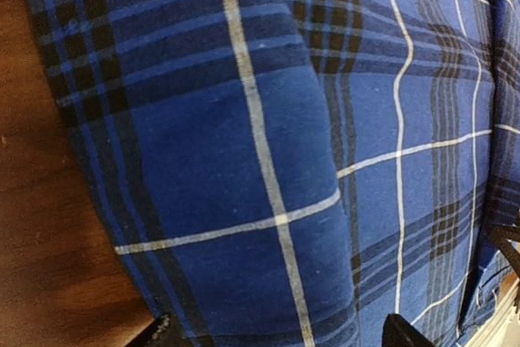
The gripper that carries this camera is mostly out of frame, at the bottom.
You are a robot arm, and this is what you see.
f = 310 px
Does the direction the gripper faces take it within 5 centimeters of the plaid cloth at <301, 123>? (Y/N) N.
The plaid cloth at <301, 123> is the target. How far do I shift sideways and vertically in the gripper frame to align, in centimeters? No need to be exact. Right 1 centimeter, up 6 centimeters.
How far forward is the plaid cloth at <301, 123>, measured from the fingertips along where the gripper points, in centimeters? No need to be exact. 3 centimeters.
